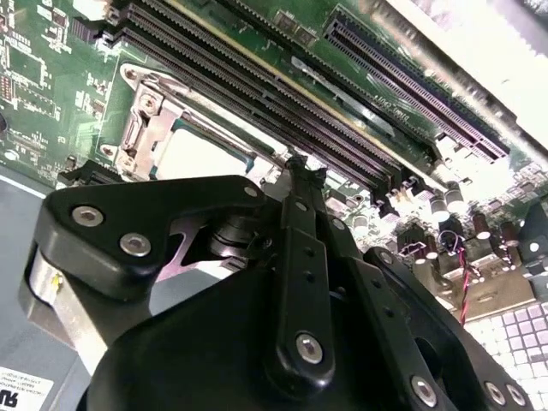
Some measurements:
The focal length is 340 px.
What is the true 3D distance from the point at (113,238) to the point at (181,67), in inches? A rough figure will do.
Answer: roughly 4 inches
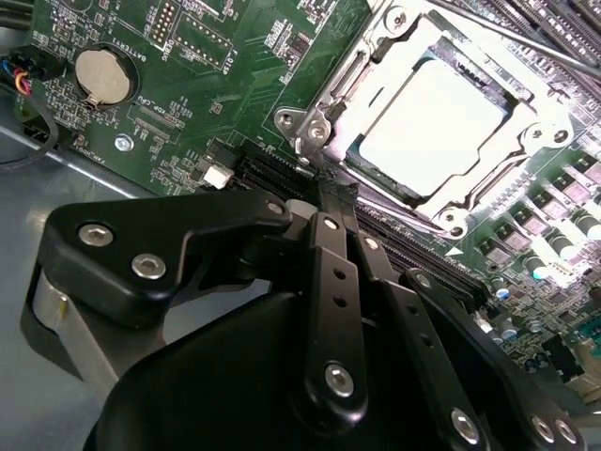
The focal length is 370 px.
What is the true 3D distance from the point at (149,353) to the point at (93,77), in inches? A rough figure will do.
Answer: roughly 5 inches
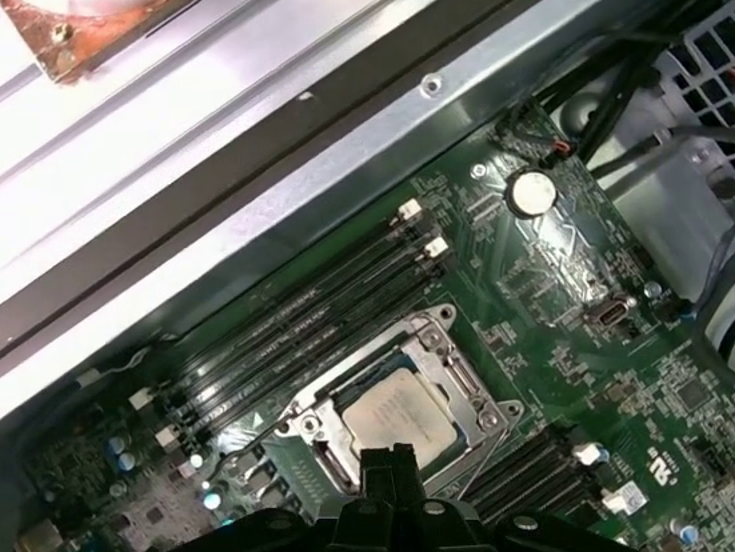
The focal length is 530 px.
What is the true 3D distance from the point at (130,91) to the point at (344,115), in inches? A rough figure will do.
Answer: roughly 9 inches
